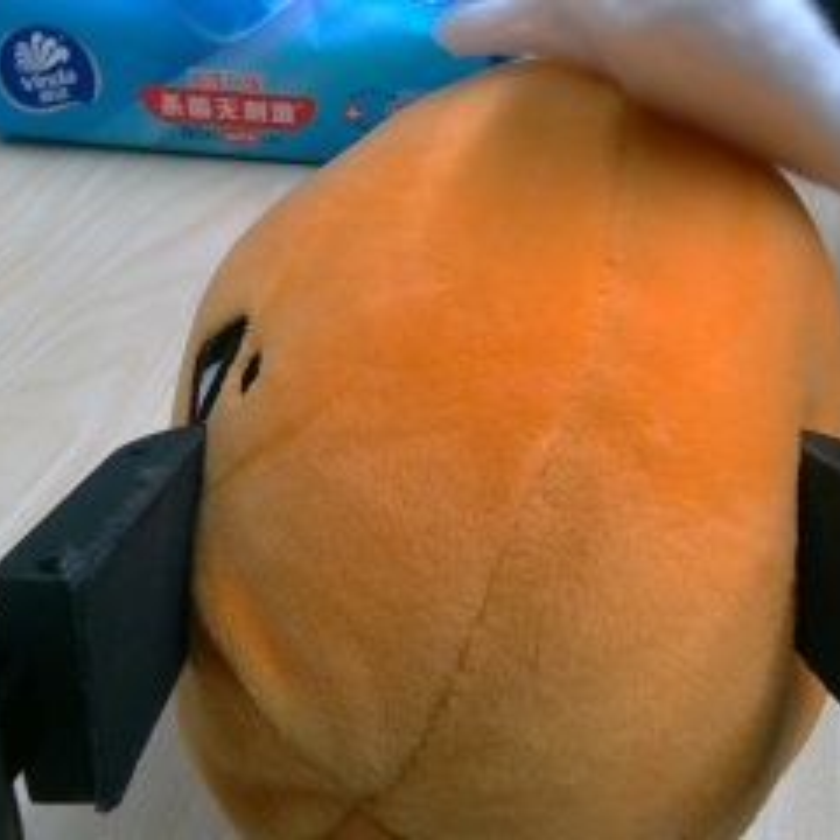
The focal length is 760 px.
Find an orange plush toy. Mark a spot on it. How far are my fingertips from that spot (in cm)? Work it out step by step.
Where the fingertips would meet: at (481, 470), depth ≈ 11.4 cm
Orange plush toy: at (516, 358), depth ≈ 7.3 cm
Ahead = object depth - fingertip depth = 7.3 - 11.4 = -4.1 cm
Right of the fingertips ≈ 0.0 cm
Down from the fingertips ≈ -1.3 cm
Straight-line distance = sqrt(ahead^2 + right^2 + down^2) = sqrt((-4.1)^2 + 0.0^2 + (-1.3)^2) = 4.3 cm
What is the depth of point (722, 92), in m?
0.087
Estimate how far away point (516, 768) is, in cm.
6.8
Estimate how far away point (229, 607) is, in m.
0.080
